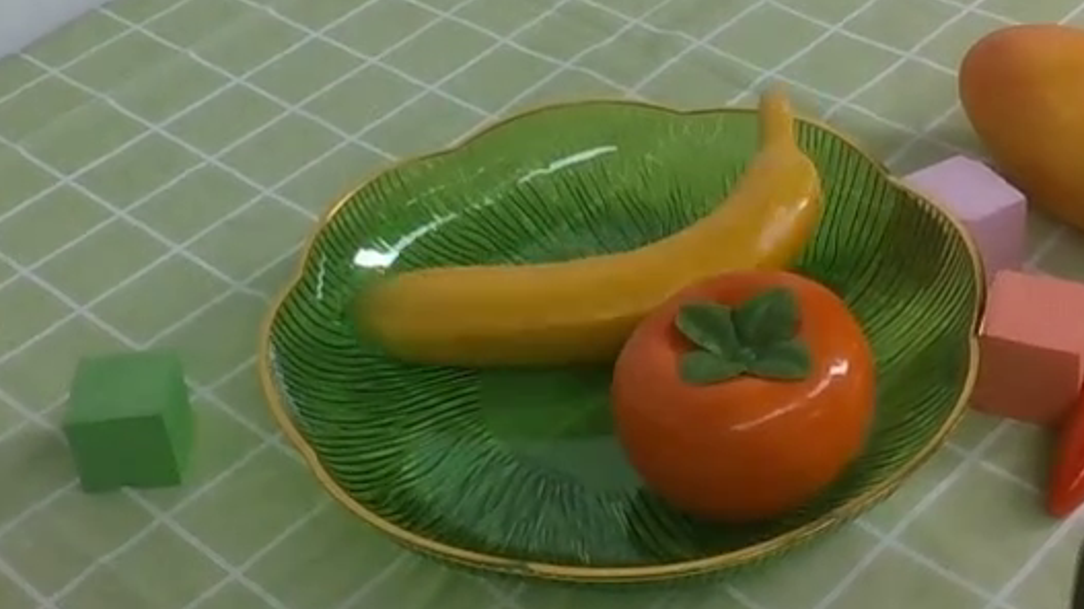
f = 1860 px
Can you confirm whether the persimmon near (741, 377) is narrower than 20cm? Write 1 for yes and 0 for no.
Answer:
1
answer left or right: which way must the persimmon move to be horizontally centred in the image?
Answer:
left
